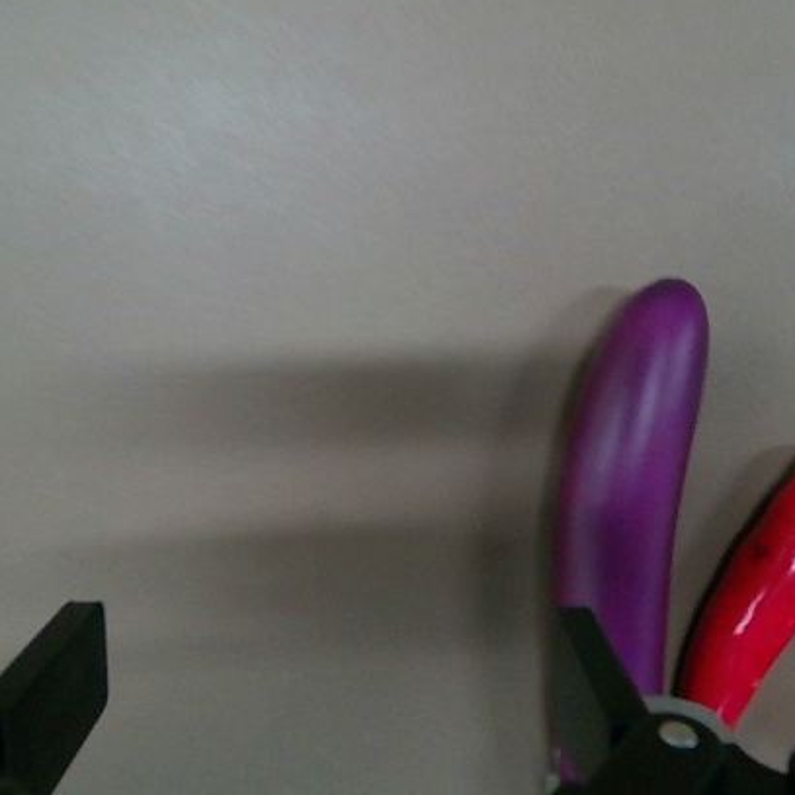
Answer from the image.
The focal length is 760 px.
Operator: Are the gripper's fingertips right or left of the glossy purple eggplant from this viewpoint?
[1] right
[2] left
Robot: 2
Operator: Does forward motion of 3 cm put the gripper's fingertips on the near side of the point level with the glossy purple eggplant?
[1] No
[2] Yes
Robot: 2
